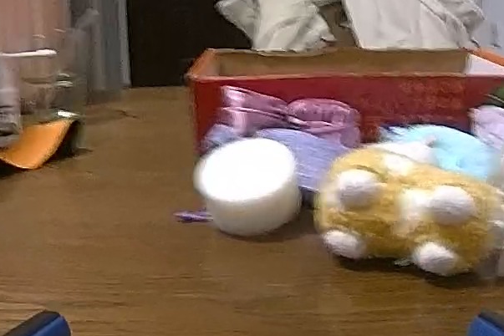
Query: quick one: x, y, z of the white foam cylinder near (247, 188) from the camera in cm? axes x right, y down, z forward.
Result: [-1.4, 1.5, 36.8]
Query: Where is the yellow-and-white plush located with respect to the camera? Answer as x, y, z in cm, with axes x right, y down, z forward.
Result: [5.7, 2.0, 31.7]
